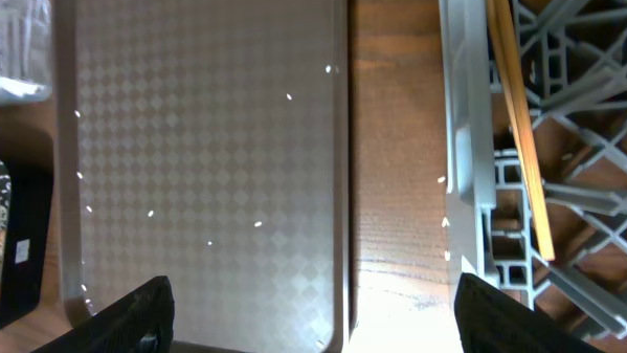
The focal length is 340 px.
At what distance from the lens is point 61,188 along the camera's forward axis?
0.355 meters

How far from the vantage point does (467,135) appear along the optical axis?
16.2cm

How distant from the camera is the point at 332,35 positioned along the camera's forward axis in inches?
10.61

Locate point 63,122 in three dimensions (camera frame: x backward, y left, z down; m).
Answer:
(-0.354, 0.260, -0.057)

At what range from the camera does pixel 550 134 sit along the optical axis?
0.742ft

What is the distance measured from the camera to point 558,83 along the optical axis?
0.694 ft

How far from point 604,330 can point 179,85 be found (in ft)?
1.215

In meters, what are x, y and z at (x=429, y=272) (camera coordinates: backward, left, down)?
(-0.255, -0.088, 0.073)

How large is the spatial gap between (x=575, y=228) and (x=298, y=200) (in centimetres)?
19.7

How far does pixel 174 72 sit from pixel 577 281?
13.60 inches

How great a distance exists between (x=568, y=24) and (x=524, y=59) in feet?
0.097

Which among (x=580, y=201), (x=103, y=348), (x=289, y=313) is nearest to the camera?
(x=103, y=348)

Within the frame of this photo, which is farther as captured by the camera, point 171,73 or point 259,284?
point 171,73

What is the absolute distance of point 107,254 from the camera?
0.344 m

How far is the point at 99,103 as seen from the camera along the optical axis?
342 millimetres

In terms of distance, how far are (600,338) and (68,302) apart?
18.32 inches

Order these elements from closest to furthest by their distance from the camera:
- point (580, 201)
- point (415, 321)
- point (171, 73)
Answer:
point (580, 201) < point (415, 321) < point (171, 73)

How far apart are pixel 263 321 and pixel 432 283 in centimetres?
14.6

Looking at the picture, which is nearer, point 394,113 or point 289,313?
point 394,113

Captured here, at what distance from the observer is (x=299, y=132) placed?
0.279m

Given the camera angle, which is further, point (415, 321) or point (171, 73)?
point (171, 73)

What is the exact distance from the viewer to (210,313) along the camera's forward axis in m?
0.308

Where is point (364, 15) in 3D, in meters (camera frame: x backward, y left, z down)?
(-0.265, -0.040, -0.126)
